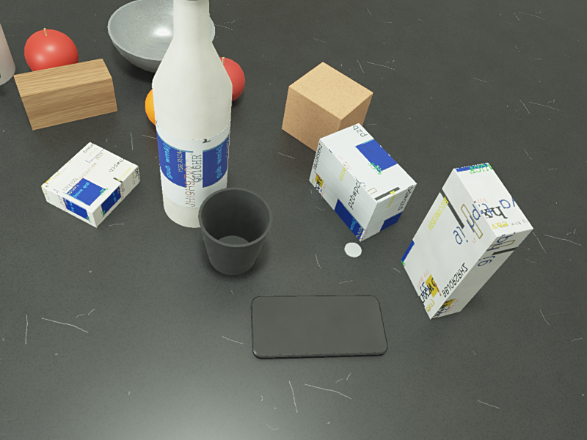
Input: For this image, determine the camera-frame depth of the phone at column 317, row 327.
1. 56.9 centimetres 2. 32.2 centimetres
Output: 1.
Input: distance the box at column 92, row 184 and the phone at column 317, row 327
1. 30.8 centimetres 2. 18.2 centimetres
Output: 1.
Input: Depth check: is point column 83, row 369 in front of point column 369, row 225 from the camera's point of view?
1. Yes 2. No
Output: 1.
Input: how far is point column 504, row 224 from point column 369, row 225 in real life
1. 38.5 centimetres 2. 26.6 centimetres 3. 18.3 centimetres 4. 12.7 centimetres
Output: 3.
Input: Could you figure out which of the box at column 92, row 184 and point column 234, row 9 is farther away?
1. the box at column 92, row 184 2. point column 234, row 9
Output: 2.
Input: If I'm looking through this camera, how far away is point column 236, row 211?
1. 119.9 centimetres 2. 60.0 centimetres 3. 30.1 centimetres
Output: 2.
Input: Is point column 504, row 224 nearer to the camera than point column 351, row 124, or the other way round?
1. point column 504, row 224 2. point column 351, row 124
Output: 1.
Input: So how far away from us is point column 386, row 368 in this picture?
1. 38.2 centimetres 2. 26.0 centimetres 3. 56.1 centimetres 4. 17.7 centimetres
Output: 3.
